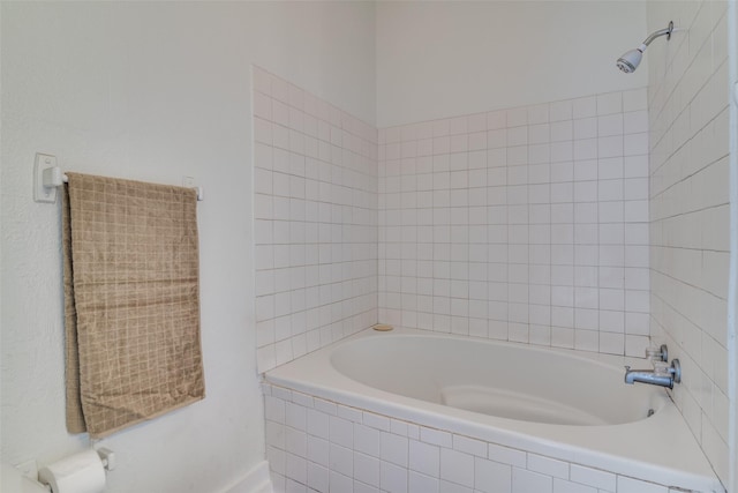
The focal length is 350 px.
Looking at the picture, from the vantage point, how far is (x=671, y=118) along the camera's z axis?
1.30m

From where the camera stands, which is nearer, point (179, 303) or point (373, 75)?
point (179, 303)

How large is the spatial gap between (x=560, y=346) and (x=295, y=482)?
1.52 m

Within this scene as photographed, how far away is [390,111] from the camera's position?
2434 mm

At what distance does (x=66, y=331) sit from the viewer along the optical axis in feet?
3.15

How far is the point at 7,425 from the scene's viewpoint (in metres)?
0.86

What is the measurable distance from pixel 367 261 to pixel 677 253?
5.20 ft

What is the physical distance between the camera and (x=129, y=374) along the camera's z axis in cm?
108

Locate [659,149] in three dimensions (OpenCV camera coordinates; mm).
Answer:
(1254, -419, 1517)

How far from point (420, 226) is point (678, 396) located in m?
1.49

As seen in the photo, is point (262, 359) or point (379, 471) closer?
point (379, 471)

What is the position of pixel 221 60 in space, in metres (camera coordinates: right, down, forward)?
(-0.59, -0.75, 1.41)

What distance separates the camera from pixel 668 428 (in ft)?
3.72

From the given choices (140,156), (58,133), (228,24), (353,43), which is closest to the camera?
(58,133)

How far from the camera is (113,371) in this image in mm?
1031

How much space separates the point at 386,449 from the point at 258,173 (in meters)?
1.24

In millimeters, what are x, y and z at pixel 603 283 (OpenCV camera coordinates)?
(1234, 194, 1845)

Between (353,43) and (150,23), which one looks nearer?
(150,23)

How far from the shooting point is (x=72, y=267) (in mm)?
962

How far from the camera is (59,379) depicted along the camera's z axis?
3.14ft

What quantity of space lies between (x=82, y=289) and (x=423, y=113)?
6.69ft

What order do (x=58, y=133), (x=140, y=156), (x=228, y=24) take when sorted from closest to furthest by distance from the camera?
(x=58, y=133) → (x=140, y=156) → (x=228, y=24)

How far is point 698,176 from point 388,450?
1.33 metres
